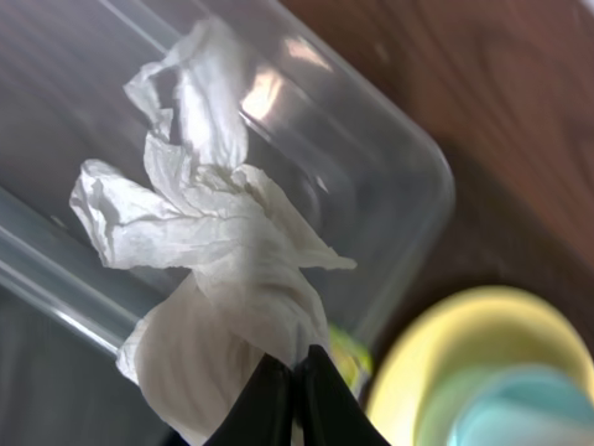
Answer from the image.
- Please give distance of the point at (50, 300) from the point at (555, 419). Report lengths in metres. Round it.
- roughly 0.29 metres
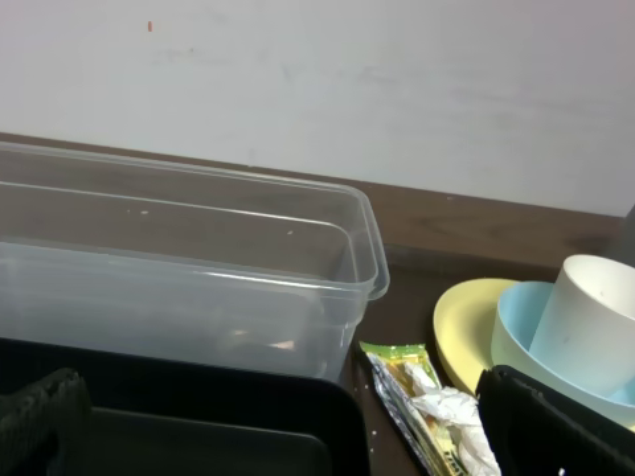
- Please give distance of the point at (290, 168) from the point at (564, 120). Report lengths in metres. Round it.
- roughly 0.36 metres
